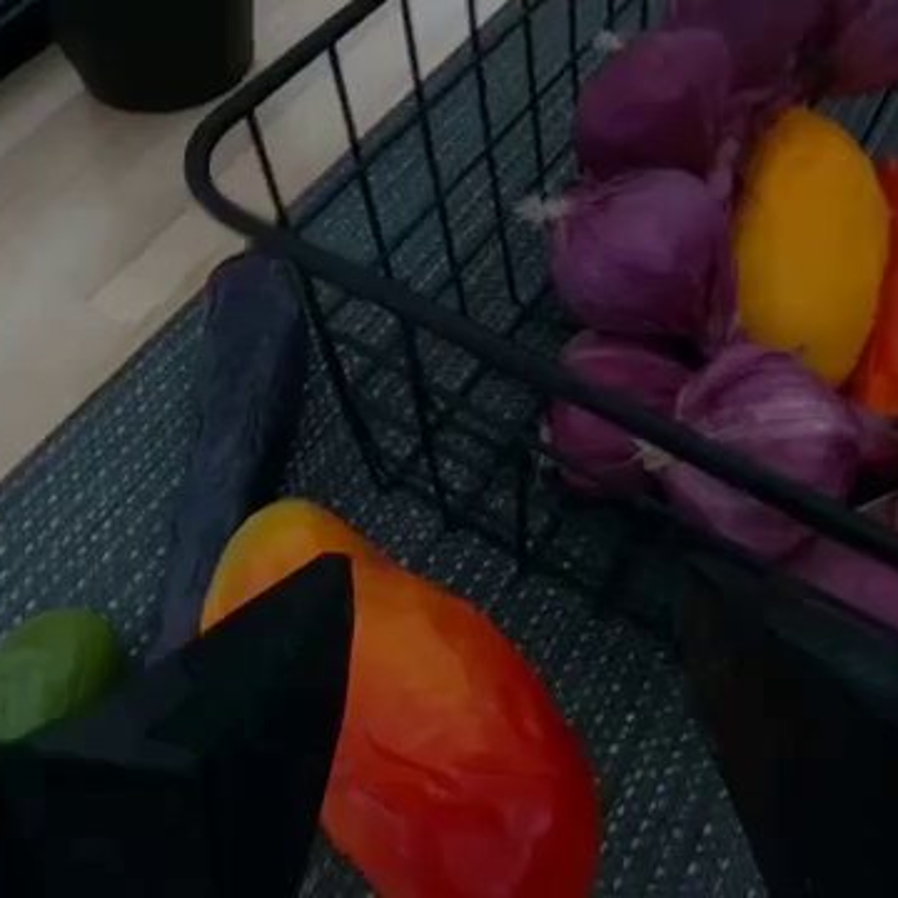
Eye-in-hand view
Along its own axes, the gripper should go toward the yellow fruit at [811, 208] by 10 cm to the right and 4 cm up.
Measured from the fingertips, the eggplant at [248, 390] is 15 cm away.
The yellow fruit at [811, 208] has a depth from the camera of 24 cm.
